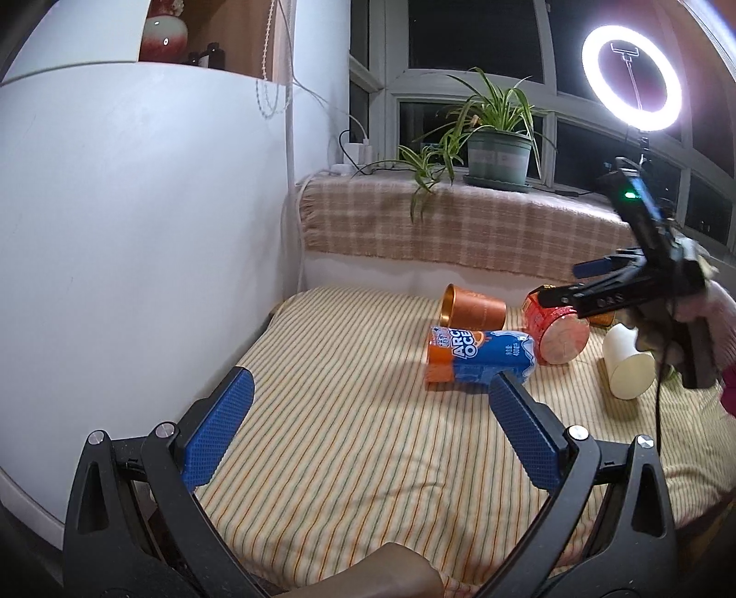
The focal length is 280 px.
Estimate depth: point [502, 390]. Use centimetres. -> 9.5 centimetres
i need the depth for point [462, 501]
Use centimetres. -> 18.0 centimetres
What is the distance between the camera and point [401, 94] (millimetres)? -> 978 millimetres
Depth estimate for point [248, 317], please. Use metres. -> 0.447 metres
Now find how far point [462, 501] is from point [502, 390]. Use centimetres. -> 16.6 centimetres
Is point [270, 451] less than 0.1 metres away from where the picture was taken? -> no
